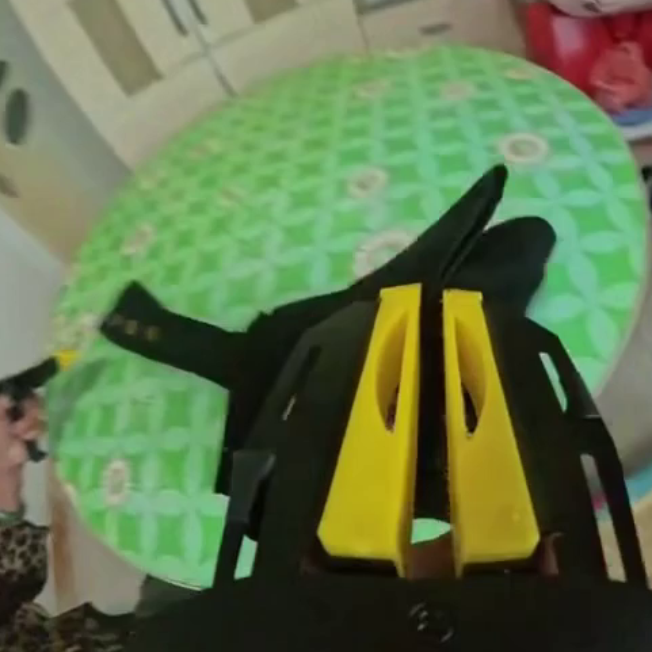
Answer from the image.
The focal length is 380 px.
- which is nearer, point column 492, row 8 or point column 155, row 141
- Point column 492, row 8 and point column 155, row 141 differ in depth, and the closer of them is point column 492, row 8.
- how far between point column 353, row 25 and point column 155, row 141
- A straight line from point column 353, row 25 to point column 155, row 141 would be 0.785 m long.
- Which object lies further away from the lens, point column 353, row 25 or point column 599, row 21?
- Comparing point column 353, row 25 with point column 599, row 21, the object at greater depth is point column 353, row 25.
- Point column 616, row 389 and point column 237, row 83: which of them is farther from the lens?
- From the camera's viewpoint, the farther of point column 616, row 389 and point column 237, row 83 is point column 237, row 83.
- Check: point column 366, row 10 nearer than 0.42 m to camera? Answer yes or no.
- no
